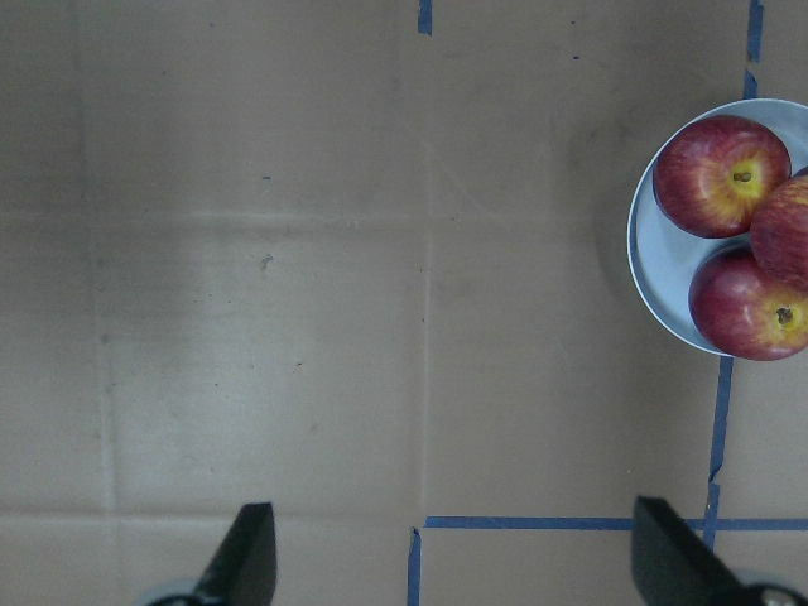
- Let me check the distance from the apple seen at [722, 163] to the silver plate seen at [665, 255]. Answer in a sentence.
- The apple seen at [722, 163] and the silver plate seen at [665, 255] sit about 0.090 m from each other.
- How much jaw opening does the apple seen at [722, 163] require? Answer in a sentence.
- The apple seen at [722, 163] is roughly 0.065 m across.
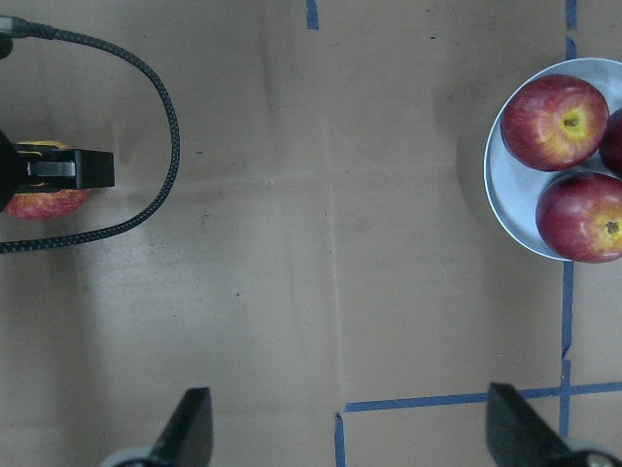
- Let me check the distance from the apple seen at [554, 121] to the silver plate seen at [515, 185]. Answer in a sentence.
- The apple seen at [554, 121] and the silver plate seen at [515, 185] sit about 0.085 m from each other.
